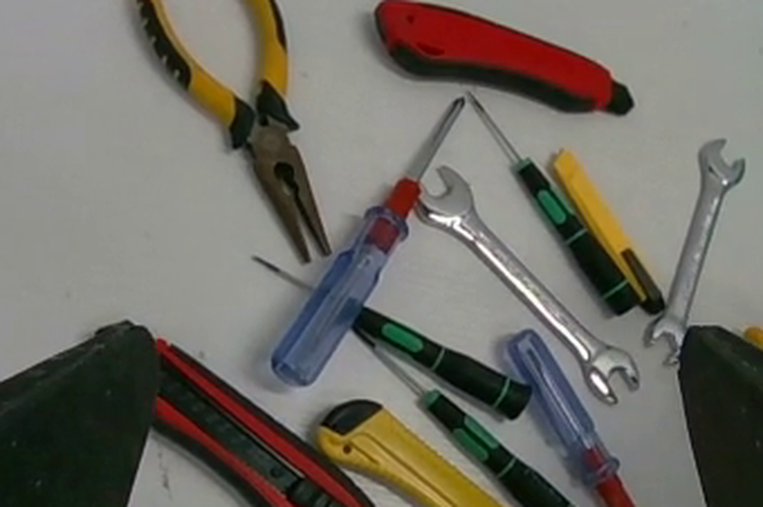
Turn the picture a quarter turn counterclockwise: would the blue-handled screwdriver at pixel [313, 337] be above or below the open-end wrench at pixel [447, 211]? below
Suppose the open-end wrench at pixel [447, 211] and the blue-handled screwdriver at pixel [313, 337] swapped spots. In the image, which side of the blue-handled screwdriver at pixel [313, 337] would the open-end wrench at pixel [447, 211] then be on: left or right? left
